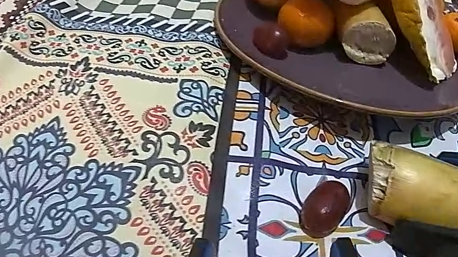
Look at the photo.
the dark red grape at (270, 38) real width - 0.023 m
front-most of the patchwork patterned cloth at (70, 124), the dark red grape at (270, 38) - the patchwork patterned cloth
